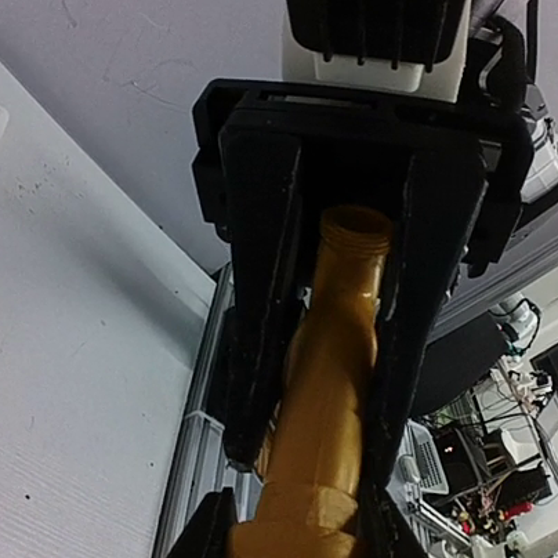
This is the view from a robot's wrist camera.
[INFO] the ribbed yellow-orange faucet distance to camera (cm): 7
